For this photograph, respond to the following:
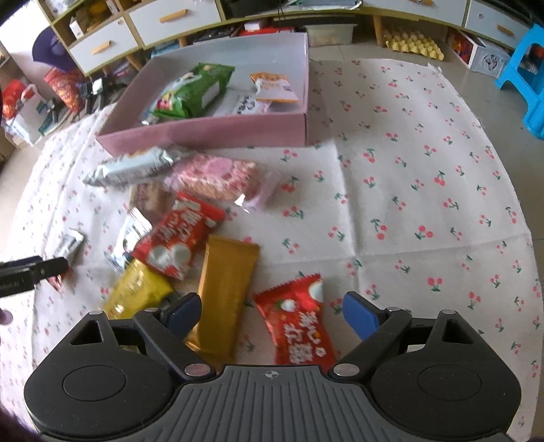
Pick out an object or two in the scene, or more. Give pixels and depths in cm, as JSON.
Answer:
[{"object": "pink box", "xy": [217, 131], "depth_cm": 22.8}, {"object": "green bag", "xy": [193, 90], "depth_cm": 24.0}, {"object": "gold bar", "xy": [225, 289], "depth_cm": 18.0}, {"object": "yellow packet", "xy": [135, 289], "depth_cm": 17.4}, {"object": "red candy packet", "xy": [299, 322], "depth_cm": 15.9}, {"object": "pink biscuit pack", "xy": [217, 175], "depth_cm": 20.8}]

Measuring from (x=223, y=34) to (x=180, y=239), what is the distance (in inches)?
39.69

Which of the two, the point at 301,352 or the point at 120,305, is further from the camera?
the point at 120,305

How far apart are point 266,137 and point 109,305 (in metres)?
0.210

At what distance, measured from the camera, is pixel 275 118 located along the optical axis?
0.208 meters

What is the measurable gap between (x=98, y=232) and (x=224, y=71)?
9.60 inches

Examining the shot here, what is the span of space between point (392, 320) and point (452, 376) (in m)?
0.035

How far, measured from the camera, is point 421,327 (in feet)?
0.248

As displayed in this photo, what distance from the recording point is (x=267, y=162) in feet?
0.783

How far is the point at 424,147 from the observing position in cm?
21.9

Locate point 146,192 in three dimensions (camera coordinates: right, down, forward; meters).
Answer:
(-0.122, -0.041, 0.221)

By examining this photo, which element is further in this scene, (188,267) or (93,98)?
(93,98)

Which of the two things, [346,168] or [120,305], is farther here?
[346,168]

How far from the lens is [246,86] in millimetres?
291

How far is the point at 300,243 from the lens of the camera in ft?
0.662

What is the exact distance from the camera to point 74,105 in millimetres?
971

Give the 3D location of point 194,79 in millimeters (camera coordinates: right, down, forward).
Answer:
(-91, -180, 245)

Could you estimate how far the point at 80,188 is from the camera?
0.274m
